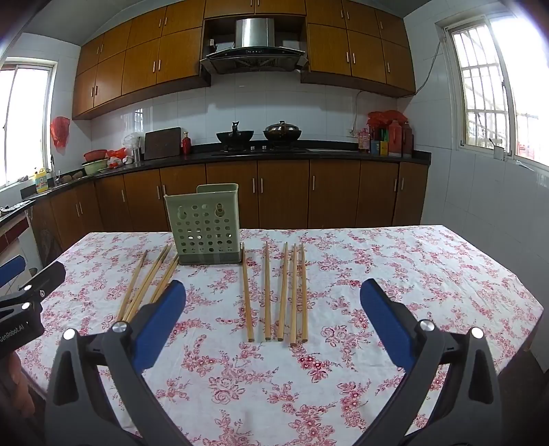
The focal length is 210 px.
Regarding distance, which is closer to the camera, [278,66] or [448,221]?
[448,221]

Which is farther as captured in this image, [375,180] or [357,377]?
[375,180]

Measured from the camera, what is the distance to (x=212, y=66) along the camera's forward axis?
1402 mm

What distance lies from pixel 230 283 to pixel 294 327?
0.460ft

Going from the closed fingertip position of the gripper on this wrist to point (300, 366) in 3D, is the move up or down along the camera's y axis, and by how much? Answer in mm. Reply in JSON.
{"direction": "down", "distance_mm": 122}

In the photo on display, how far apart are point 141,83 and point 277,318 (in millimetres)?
2081

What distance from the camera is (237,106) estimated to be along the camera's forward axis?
1.785 m

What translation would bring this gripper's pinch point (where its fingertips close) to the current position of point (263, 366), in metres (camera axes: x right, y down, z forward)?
(-0.013, 0.122, 0.065)

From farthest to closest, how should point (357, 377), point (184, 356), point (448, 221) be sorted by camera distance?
point (448, 221)
point (184, 356)
point (357, 377)

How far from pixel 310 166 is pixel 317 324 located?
1.363 meters

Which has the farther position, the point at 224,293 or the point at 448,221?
the point at 448,221

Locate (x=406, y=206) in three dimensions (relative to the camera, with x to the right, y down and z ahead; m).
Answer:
(1.211, -0.159, 1.642)

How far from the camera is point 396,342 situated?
0.066 m

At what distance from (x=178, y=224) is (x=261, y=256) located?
0.177 metres

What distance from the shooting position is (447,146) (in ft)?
4.017

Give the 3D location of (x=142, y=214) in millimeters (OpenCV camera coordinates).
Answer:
(-1101, -81, 1525)

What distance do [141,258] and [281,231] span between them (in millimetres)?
348

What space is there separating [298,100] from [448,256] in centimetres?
191.5

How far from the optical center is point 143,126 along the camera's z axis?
1760mm

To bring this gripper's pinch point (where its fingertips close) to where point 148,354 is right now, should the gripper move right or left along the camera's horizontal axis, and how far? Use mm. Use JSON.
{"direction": "left", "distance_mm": 51}

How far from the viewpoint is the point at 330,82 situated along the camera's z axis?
163.8 cm

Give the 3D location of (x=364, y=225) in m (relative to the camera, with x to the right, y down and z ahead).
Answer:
(0.778, 0.017, 1.692)

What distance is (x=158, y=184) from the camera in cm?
144.7

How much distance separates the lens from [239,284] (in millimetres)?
340

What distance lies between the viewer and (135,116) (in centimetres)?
170.4

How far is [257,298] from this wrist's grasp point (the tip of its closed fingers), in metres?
0.197

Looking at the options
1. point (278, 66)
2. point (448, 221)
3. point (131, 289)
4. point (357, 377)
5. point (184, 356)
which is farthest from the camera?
point (278, 66)
